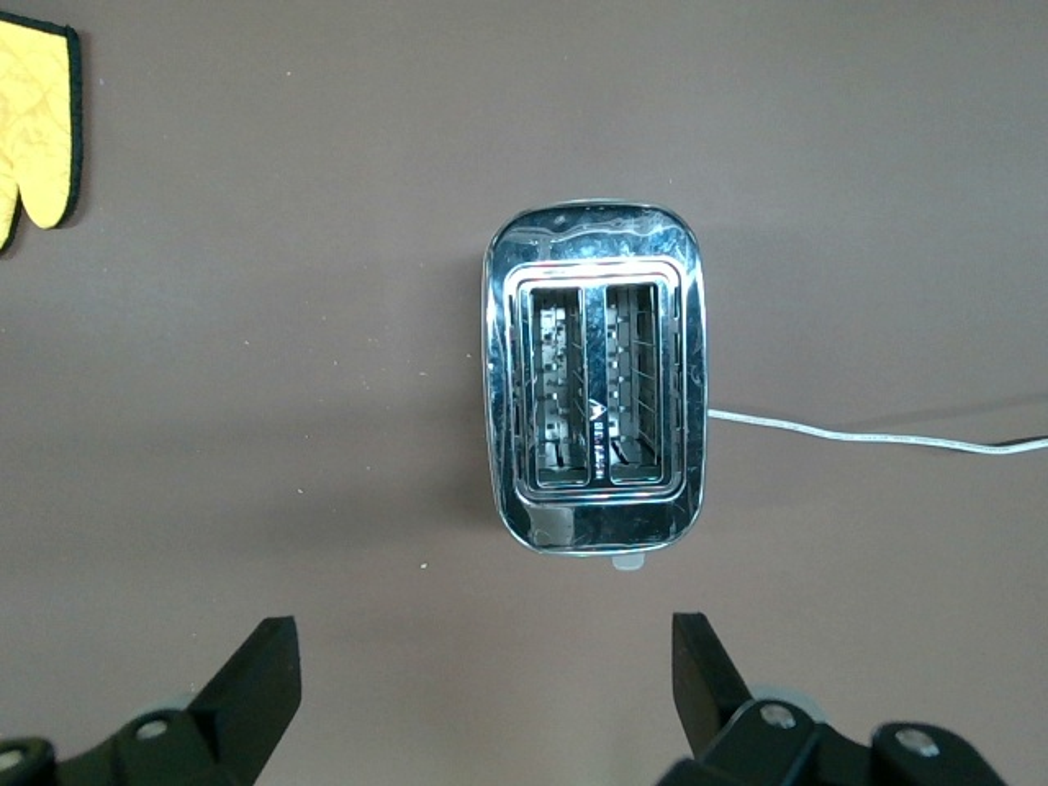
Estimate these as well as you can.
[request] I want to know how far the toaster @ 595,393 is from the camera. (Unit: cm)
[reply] 44.3 cm
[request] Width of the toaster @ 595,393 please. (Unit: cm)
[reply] 15.4 cm
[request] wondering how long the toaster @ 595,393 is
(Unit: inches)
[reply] 9.7 in
